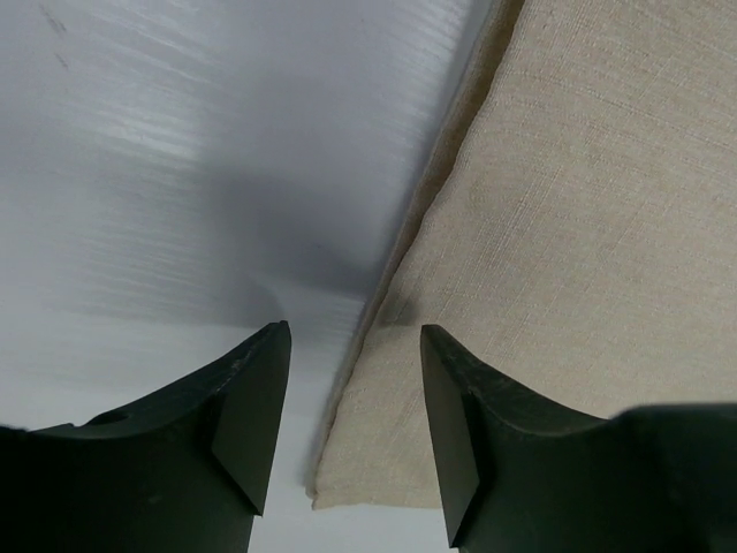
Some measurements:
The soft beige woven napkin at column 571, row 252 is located 80 mm from the end effector's fingertips.
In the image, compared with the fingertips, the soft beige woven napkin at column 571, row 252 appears higher.
